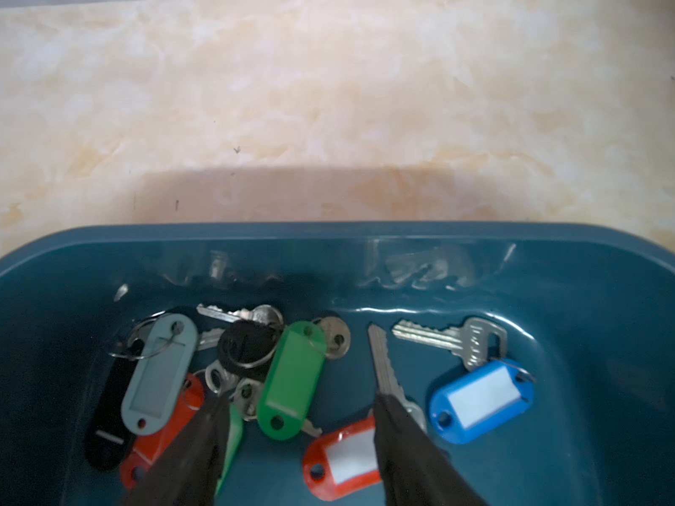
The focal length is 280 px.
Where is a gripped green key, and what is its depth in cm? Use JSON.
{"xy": [295, 370], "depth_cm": 12.8}
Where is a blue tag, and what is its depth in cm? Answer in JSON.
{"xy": [489, 396], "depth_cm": 12.7}
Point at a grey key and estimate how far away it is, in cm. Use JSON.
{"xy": [464, 340], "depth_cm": 13.7}
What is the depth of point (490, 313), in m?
0.14
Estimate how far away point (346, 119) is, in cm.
18.0
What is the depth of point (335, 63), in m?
0.19
